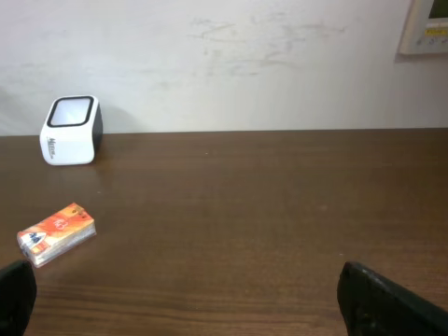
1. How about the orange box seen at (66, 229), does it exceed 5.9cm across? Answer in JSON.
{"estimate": false}
